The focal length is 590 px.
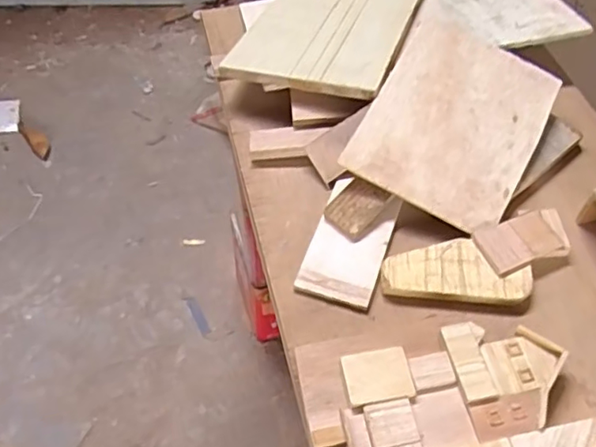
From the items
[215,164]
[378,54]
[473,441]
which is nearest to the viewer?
[473,441]

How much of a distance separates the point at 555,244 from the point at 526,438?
0.778 feet

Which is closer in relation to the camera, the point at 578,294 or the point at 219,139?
the point at 578,294

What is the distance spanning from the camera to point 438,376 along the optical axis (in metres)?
0.59

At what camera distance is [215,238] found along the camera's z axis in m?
1.60

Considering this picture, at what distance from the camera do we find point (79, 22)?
7.020 feet

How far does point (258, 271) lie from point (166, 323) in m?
0.40

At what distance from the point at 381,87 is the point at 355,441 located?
0.44 m

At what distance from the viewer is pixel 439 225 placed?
71.3cm

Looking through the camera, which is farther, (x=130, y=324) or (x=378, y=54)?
(x=130, y=324)

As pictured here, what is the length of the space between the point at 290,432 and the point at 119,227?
736mm

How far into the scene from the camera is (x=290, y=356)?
0.63 m

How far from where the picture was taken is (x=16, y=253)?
5.197 feet

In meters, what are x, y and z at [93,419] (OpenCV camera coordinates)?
(-0.465, 0.448, 1.373)

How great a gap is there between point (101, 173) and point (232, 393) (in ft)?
2.55

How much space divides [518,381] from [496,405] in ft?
0.12

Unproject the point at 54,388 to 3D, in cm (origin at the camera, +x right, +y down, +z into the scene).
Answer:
(-56.9, 38.6, 140.7)

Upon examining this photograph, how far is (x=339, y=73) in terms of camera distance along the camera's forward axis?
0.79 metres

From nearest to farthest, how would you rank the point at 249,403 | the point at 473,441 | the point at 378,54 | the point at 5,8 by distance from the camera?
the point at 473,441
the point at 378,54
the point at 249,403
the point at 5,8

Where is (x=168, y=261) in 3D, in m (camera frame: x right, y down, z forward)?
(-0.343, 0.101, 1.580)

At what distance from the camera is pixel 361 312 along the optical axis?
0.66 metres

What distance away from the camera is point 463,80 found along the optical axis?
77.2cm

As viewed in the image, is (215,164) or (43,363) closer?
(43,363)
